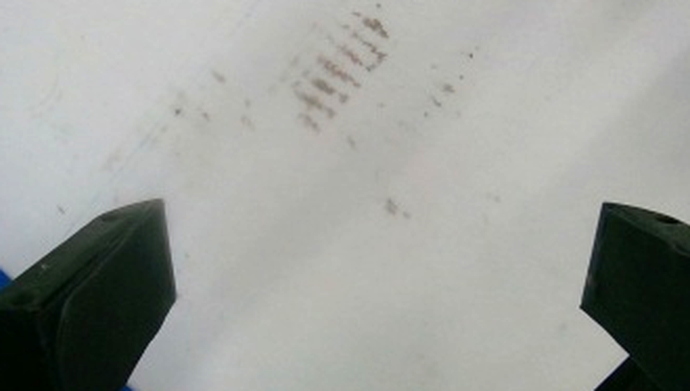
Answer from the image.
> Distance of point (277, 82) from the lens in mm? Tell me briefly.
Around 262 millimetres.
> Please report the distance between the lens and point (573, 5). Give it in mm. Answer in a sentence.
That's 259 millimetres.
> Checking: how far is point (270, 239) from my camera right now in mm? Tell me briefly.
About 265 millimetres.
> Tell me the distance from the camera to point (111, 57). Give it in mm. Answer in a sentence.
I'd say 262 millimetres.
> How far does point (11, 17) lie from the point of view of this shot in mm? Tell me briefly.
Roughly 262 millimetres.
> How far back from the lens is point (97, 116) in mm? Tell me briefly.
Roughly 263 millimetres from the viewpoint.
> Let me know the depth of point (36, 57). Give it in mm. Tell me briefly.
Roughly 263 millimetres.
